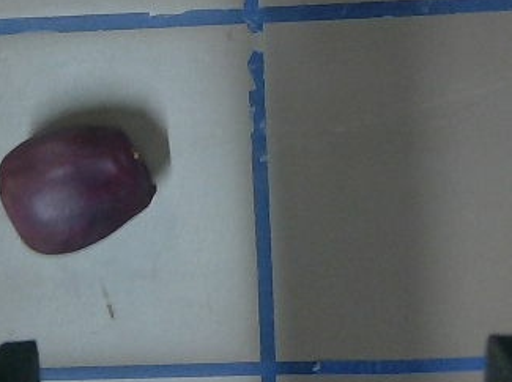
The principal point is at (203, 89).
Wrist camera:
- Please provide the x, y, z coordinates, in cm, of the dark maroon apple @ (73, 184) in a frame centered at the closed fingertips of the gripper and aligned with the camera (x forward, y left, z up).
= (23.8, 8.3, 0.6)
